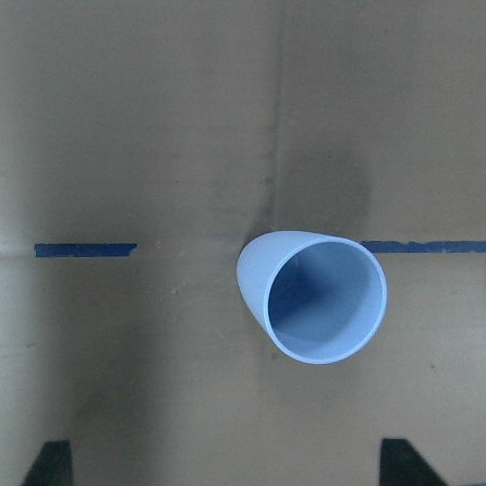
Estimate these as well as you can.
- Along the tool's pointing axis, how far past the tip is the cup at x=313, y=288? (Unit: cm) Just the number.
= 23.0
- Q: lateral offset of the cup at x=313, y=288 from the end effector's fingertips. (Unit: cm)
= right 8.3
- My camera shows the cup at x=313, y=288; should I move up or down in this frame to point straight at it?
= up
